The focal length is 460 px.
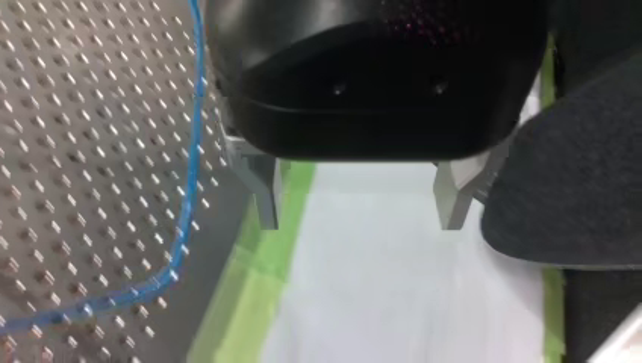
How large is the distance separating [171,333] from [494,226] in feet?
1.228

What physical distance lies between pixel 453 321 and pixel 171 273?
0.973ft

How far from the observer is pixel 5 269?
264 mm

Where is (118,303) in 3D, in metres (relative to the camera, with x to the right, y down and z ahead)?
(-0.132, 0.068, 0.294)

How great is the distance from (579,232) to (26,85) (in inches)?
19.83

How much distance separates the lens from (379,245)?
44.3cm

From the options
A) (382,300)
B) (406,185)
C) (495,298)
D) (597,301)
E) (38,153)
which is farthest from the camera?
(597,301)

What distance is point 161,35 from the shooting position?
1.214ft

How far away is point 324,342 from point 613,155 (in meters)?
0.382

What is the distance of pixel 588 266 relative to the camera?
0.451 meters

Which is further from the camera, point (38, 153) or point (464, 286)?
point (464, 286)

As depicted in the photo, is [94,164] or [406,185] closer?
[94,164]

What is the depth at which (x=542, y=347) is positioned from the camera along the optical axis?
0.553 metres

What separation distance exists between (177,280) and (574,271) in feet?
1.722

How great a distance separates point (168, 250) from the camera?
1.056 feet

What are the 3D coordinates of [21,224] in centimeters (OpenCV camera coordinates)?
(-18.2, 1.7, 27.6)

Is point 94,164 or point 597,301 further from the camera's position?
point 597,301

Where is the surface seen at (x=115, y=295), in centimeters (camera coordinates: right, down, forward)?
(-13.4, 6.4, 29.4)

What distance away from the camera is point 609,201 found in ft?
1.574

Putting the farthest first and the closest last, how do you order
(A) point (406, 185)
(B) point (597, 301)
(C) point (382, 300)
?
(B) point (597, 301)
(A) point (406, 185)
(C) point (382, 300)

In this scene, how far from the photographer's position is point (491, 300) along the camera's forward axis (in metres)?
0.524

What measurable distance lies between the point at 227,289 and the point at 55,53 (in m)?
0.203

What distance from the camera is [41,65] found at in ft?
1.023
